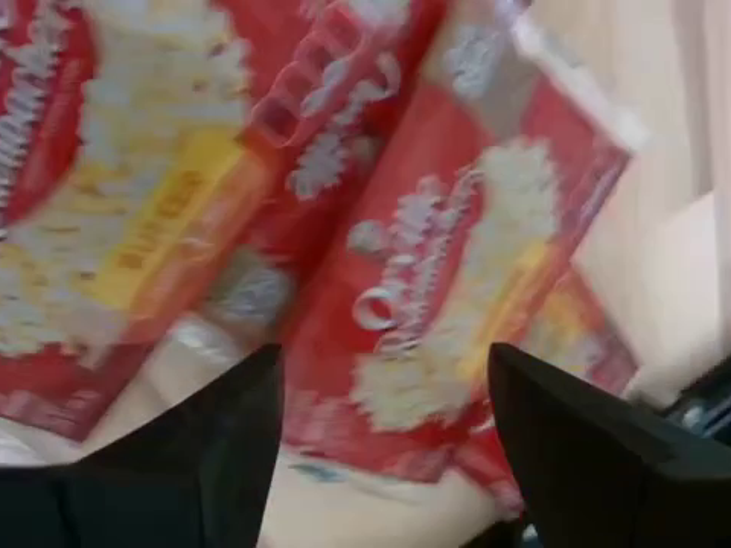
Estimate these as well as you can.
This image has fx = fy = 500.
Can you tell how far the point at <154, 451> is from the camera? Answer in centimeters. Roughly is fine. Depth: 6 centimeters.
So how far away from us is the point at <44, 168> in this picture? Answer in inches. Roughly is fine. About 5 inches.
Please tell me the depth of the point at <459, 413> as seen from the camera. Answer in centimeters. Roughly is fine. Looks like 20 centimeters.
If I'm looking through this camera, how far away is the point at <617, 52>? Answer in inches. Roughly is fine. That's 8 inches.
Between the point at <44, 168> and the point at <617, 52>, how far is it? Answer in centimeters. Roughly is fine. I'd say 22 centimeters.
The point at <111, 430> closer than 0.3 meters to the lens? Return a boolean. True
